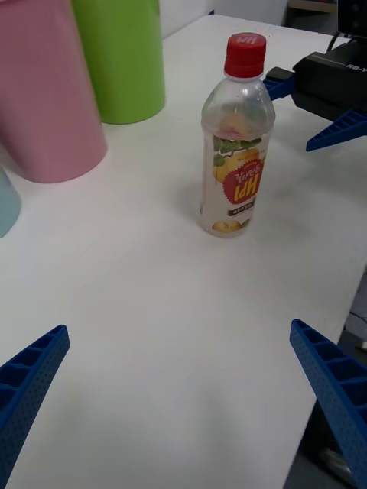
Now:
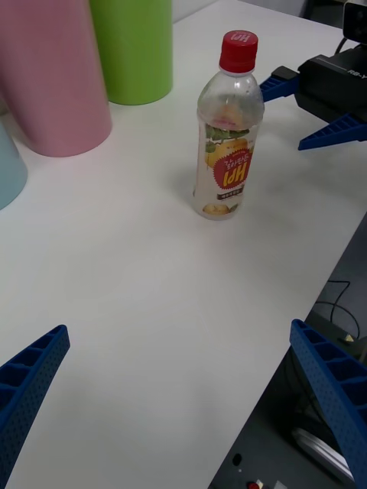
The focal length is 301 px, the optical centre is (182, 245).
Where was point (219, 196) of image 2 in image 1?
[229, 212]
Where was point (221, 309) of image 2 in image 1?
[245, 336]
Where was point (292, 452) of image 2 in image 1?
[321, 476]
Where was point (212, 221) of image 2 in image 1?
[223, 238]
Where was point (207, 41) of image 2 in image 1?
[196, 55]
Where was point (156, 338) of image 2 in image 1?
[176, 376]
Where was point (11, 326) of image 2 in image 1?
hidden
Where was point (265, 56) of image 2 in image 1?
hidden
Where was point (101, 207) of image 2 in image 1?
[102, 233]
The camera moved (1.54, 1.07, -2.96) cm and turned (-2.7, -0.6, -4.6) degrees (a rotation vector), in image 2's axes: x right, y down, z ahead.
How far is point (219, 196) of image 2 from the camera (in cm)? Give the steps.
Match in image 1: (229, 212)
Lens distortion: small
Without the rotation = (229, 212) rotated by (2.7, 0.6, 4.6) degrees = (236, 202)
Shift in x = 236 − 219 = 17 px
Pixels from centre = 236 − 182 = 54 px
Depth = (focal length × move right − pixels from centre × move ahead) ÷ shift = (301 × 1.54 − 54 × (-2.96)) ÷ 17 = (463.54 − (-159.84)) ÷ 17 = 623.38 ÷ 17 = 36.7 cm
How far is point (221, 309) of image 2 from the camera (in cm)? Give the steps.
Match in image 1: (245, 336)
Lens distortion: small
Without the rotation = (245, 336) rotated by (2.7, 0.6, 4.6) degrees = (241, 326)
Shift in x = 241 − 221 = 20 px
Pixels from centre = 241 − 182 = 59 px
Depth = (focal length × move right − pixels from centre × move ahead) ÷ shift = (301 × 1.54 − 59 × (-2.96)) ÷ 20 = (463.54 − (-174.64)) ÷ 20 = 638.18 ÷ 20 = 31.9 cm
